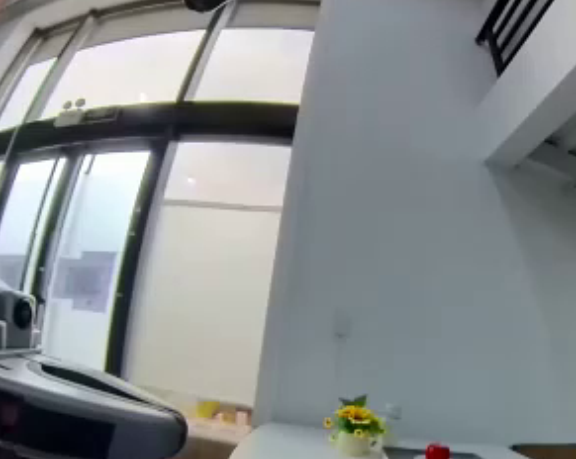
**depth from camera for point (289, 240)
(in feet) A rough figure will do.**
Around 5 feet

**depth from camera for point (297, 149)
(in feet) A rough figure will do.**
Around 6 feet

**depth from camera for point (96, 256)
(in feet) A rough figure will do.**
Around 6 feet

